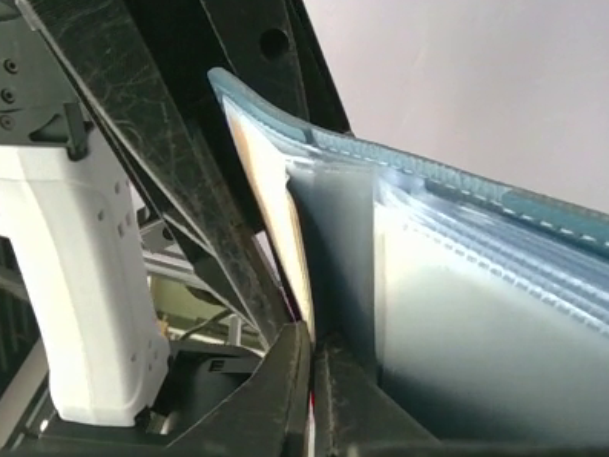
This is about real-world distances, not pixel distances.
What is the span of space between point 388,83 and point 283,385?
53.0 centimetres

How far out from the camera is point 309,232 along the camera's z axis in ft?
0.433

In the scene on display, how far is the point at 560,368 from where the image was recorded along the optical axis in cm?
9.1

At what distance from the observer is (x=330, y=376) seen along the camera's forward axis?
0.107 m

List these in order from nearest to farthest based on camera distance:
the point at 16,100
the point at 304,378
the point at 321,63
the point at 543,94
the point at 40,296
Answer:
the point at 304,378 → the point at 321,63 → the point at 16,100 → the point at 40,296 → the point at 543,94

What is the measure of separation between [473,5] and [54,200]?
0.385 meters

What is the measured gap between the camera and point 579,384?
8.9cm

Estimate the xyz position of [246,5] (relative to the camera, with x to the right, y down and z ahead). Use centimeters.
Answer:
(-1.4, -5.6, 17.0)

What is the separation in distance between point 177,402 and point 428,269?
1.108 feet

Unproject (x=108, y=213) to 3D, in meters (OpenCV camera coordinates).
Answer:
(-0.096, -0.007, 0.328)

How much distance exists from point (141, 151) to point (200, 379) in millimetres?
279

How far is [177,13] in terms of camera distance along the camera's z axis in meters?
0.173

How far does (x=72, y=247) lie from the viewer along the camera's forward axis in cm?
32.4

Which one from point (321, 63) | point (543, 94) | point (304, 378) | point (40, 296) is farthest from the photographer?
point (543, 94)

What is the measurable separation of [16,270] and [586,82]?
0.574 meters

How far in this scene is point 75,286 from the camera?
0.337m

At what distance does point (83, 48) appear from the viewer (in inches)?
6.60

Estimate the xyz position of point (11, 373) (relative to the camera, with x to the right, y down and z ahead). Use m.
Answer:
(-1.872, 0.931, 4.252)

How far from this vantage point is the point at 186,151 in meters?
0.171

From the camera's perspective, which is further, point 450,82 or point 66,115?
point 450,82

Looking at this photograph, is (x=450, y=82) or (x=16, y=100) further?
(x=450, y=82)

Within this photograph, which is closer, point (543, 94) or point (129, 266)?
point (129, 266)
